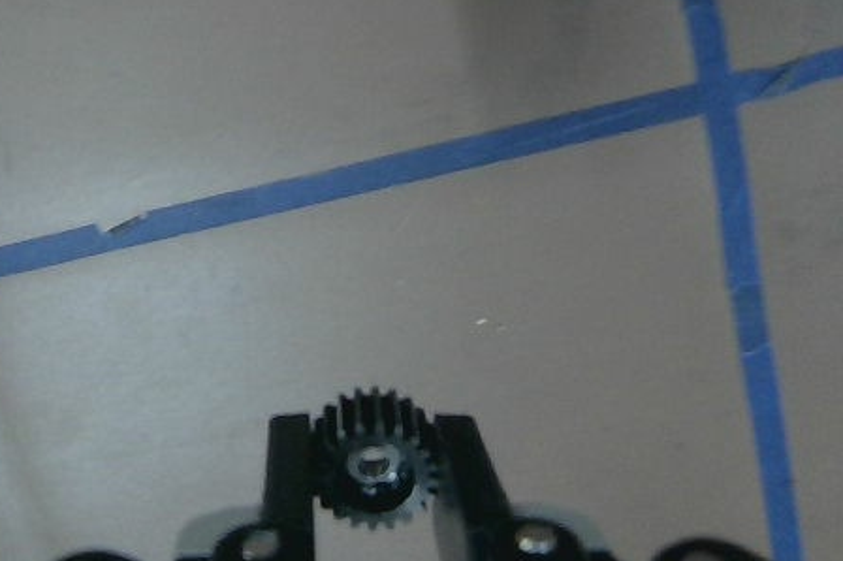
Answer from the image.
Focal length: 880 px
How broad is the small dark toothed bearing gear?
About 20 mm.
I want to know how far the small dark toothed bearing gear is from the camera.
Depth: 145 mm.
